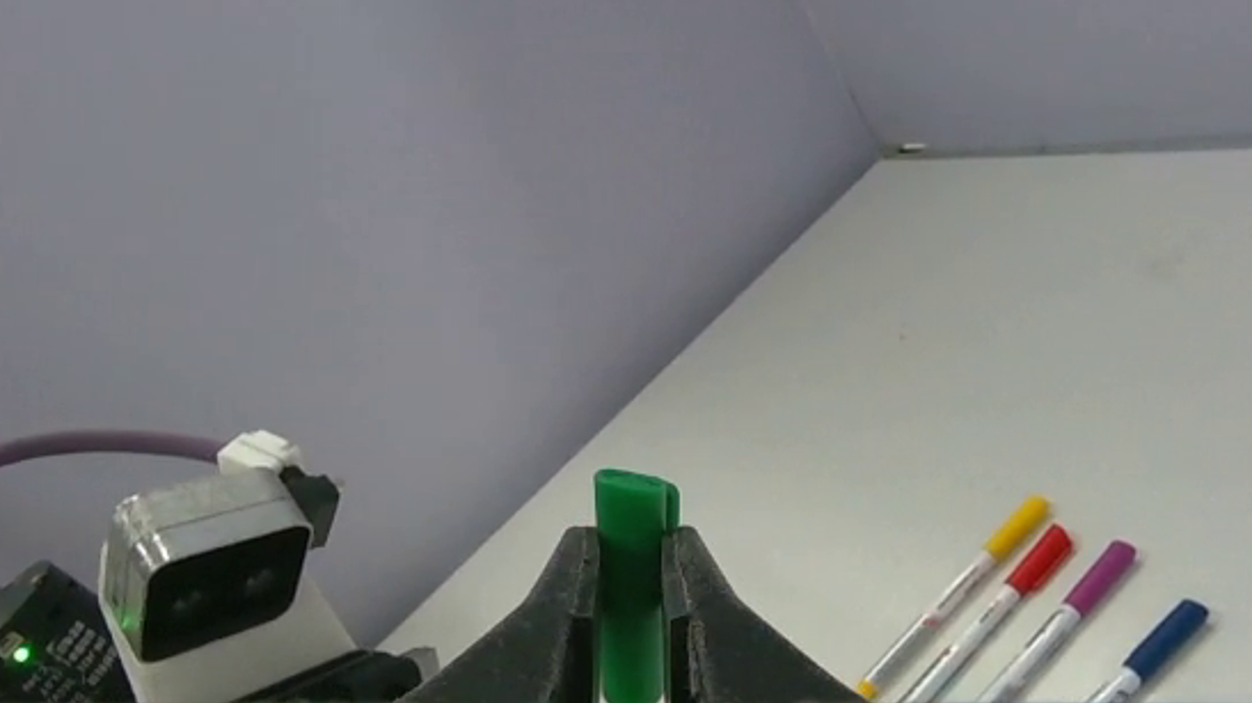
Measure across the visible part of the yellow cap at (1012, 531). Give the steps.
Physical span: about 4.0 cm
Edge pixels: (991, 553), (1044, 500)
Span in pixels = sqrt((1044 - 991)^2 + (553 - 500)^2) = 75 px
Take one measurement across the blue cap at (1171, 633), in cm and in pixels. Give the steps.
Physical span: about 4.1 cm
Edge pixels: (1134, 671), (1200, 605)
Span in pixels = sqrt((1200 - 1134)^2 + (671 - 605)^2) = 93 px
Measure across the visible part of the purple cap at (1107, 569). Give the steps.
Physical span: about 4.0 cm
Edge pixels: (1074, 608), (1128, 545)
Span in pixels = sqrt((1128 - 1074)^2 + (608 - 545)^2) = 83 px
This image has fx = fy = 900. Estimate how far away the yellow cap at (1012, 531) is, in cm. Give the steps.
Depth = focal length * physical span / span in pixels = 900 * 4.0 / 75 = 48.0 cm
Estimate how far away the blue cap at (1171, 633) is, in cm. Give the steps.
Depth = focal length * physical span / span in pixels = 900 * 4.1 / 93 = 39.7 cm
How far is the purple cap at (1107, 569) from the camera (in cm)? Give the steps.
Depth = focal length * physical span / span in pixels = 900 * 4.0 / 83 = 43.4 cm
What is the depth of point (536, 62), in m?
0.76
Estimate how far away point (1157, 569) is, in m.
0.41
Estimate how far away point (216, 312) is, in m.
0.69
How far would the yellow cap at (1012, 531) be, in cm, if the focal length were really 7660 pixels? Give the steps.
Depth = focal length * physical span / span in pixels = 7660 * 4.0 / 75 = 408.5 cm
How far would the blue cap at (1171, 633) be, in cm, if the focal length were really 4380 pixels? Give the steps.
Depth = focal length * physical span / span in pixels = 4380 * 4.1 / 93 = 193.1 cm
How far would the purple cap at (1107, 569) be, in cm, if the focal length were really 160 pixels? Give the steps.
Depth = focal length * physical span / span in pixels = 160 * 4.0 / 83 = 7.7 cm
